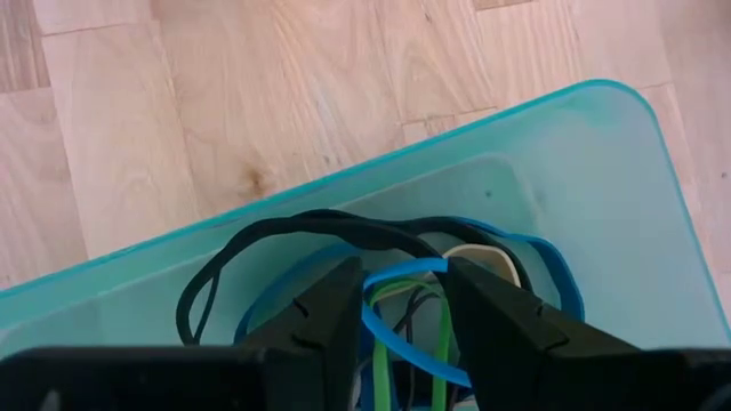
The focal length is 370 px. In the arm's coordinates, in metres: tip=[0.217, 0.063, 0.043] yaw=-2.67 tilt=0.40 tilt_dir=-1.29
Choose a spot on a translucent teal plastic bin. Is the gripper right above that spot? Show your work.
Translucent teal plastic bin: at (554, 170)
Going straight down, the gripper lands at: (384, 255)
Error right in the picture: about 0.082 m
Error up in the picture: about 0.039 m
Picture right, in the arm's axes = (cos(yaw), sin(yaw)) = (cos(-2.67), sin(-2.67)) = (-0.891, -0.454)
Picture up, in the arm's axes = (-sin(yaw), cos(yaw)) = (0.454, -0.891)
Move = error right * picture right + error up * picture up = 0.082 * (-0.891, -0.454) + 0.039 * (0.454, -0.891) = (-0.055, -0.072) m
Target = tip + move = (0.217, 0.063) + (-0.055, -0.072) = (0.162, -0.009) m
Distance to move = sqrt((-0.055)^2 + (-0.072)^2) = 0.091 m
Lined up (within 0.02 m)? 0.091 >= 0.02, so no
